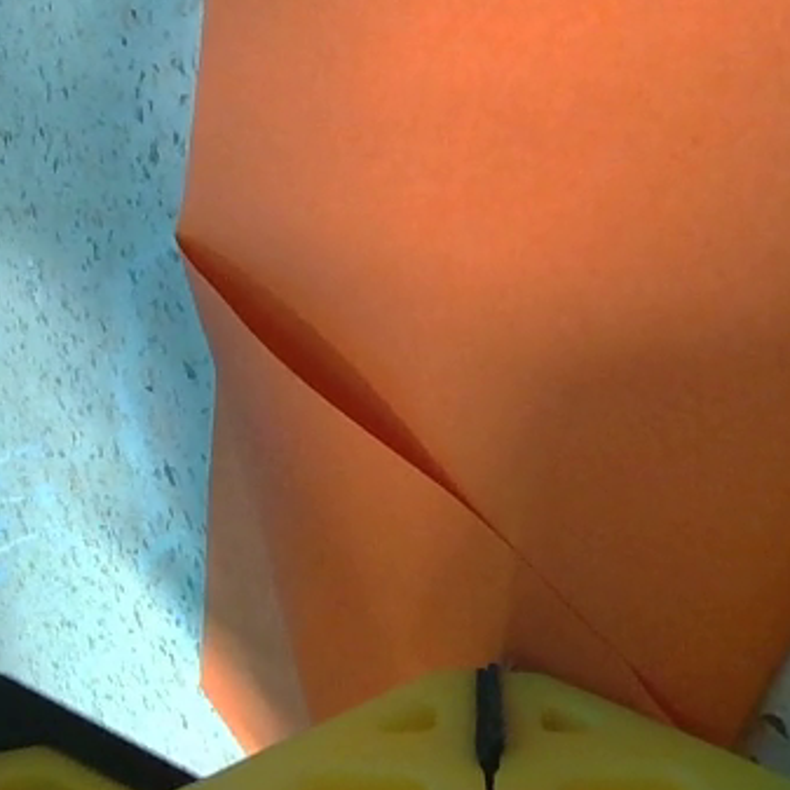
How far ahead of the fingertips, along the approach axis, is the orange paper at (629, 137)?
0.7 cm
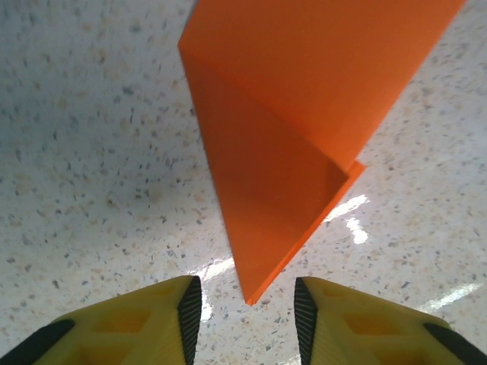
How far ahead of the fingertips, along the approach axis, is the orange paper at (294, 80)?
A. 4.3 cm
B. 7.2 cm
B
